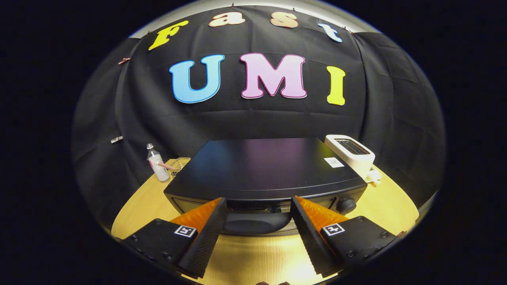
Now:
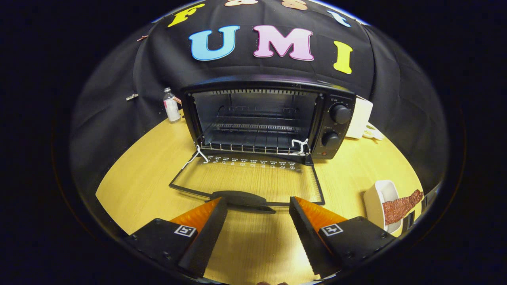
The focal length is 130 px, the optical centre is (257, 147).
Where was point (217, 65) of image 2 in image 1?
[202, 109]
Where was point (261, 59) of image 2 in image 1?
[250, 100]
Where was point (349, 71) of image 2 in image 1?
[342, 102]
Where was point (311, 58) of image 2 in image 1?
[304, 95]
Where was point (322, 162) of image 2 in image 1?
hidden
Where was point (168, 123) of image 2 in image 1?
[158, 181]
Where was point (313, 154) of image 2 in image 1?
hidden
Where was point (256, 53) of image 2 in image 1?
[244, 93]
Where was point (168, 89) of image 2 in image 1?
[150, 146]
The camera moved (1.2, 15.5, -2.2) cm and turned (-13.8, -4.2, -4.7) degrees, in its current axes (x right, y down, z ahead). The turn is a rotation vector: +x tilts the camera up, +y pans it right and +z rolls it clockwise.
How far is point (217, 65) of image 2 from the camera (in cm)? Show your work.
In image 1: (202, 109)
Lens distortion: too large to triangulate
Estimated depth ~ 56.9 cm
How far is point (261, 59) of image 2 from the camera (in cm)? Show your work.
In image 1: (250, 100)
Lens distortion: too large to triangulate
Estimated depth ~ 56.0 cm
